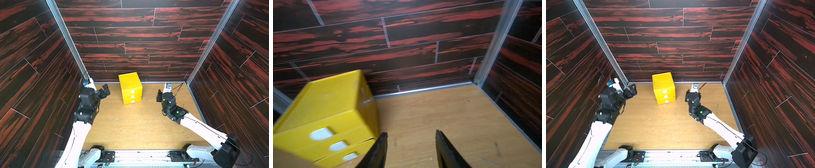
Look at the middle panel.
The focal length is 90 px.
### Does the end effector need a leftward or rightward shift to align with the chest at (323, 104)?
left

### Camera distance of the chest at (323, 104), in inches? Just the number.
10.2

